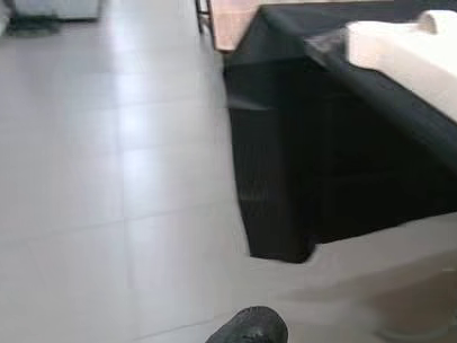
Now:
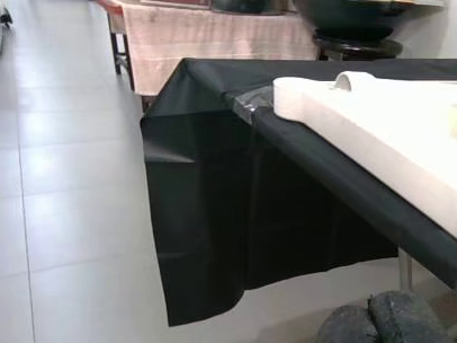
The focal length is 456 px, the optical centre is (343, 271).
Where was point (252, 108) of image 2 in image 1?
[327, 50]
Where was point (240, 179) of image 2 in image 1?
[315, 128]
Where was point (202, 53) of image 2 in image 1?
[280, 4]
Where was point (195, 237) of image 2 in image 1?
[271, 186]
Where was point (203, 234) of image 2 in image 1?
[279, 182]
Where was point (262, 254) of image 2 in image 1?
[335, 204]
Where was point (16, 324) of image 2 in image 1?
[115, 266]
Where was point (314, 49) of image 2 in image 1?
out of view
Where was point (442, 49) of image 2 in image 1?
out of view
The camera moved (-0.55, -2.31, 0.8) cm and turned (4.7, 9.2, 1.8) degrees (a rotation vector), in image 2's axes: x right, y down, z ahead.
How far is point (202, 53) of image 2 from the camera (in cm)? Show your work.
In image 1: (280, 4)
Lens distortion: small
Without the rotation = (280, 4) rotated by (-4.7, -9.2, -1.8) degrees = (200, 47)
Shift in y = 47 - 53 = -6 px, too small to triangulate
Depth ~ 118.1 cm
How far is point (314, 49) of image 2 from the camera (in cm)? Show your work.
In image 1: out of view, so can't triangulate
Depth ~ 131.2 cm
